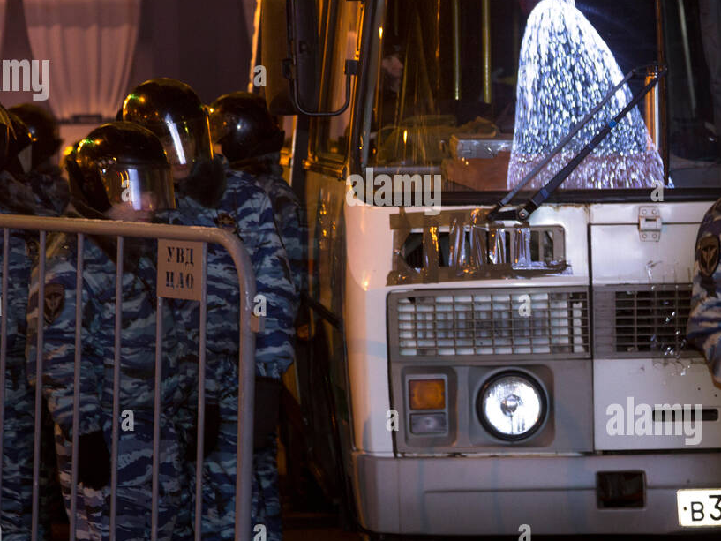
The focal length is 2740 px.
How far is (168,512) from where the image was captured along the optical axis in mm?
9944

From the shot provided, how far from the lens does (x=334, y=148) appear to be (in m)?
11.2

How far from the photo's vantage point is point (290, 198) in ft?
42.9

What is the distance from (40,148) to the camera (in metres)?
15.4

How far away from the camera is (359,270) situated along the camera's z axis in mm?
9853

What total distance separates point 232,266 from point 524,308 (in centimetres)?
131

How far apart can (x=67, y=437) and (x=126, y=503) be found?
317 mm

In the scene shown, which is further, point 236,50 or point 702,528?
point 236,50

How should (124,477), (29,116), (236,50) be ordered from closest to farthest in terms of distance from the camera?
(124,477) < (29,116) < (236,50)

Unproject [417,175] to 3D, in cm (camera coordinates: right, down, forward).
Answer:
(21, -35, 994)

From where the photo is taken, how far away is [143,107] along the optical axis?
11.8 m

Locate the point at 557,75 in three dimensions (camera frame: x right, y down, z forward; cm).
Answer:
(71, -70, 989)

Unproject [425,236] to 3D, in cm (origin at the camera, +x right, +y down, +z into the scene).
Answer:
(23, -12, 976)

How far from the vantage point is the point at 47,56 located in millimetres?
33109

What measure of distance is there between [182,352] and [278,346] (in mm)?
461

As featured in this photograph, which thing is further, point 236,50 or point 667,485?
point 236,50

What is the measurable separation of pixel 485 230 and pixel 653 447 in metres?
0.99

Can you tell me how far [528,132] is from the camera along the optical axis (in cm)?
986

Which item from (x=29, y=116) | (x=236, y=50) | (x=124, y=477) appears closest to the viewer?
(x=124, y=477)

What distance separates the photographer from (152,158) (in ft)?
33.0

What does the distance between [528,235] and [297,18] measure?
47.8 inches

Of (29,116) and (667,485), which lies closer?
(667,485)

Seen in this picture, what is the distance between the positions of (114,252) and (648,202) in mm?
1928
